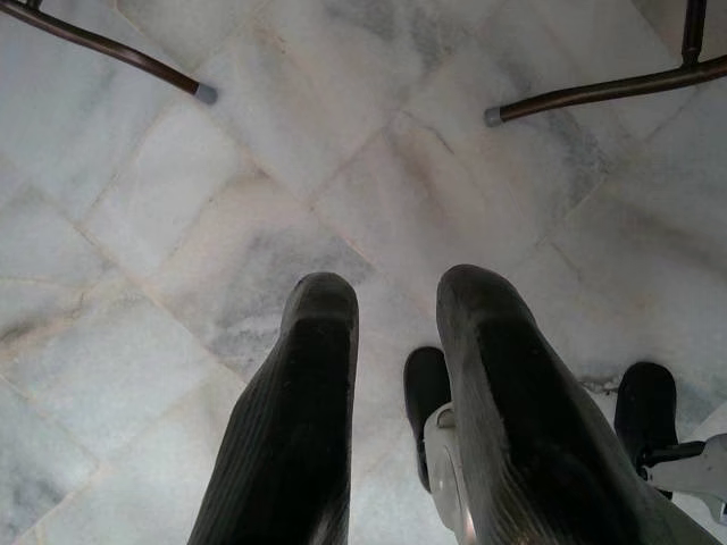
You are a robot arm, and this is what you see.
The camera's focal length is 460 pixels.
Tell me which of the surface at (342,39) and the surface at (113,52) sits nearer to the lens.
the surface at (113,52)
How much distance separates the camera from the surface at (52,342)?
~68.1cm
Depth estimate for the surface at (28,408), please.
~67.7cm
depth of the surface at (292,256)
~66.6cm
